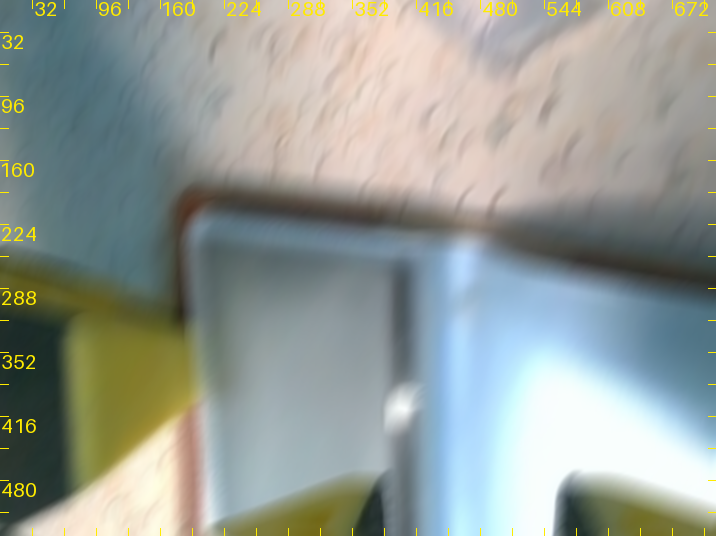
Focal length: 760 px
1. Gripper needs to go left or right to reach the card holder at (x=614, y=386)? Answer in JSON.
{"estimate": "right"}
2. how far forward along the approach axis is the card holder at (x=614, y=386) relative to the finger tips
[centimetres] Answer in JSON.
{"estimate_cm": 3.4}
